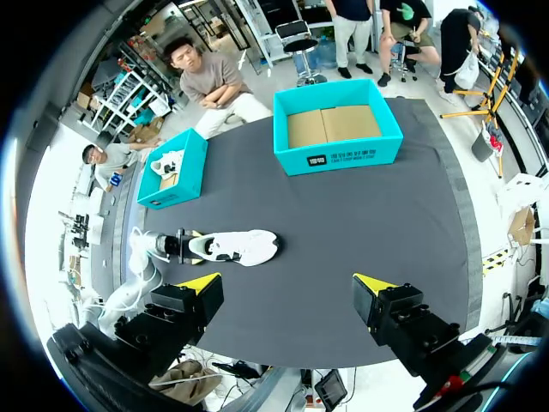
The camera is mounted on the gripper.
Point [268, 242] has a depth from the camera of 506 mm.
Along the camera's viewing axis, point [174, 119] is 2540 mm out.
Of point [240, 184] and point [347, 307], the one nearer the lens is point [347, 307].
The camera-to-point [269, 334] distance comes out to 482 mm.
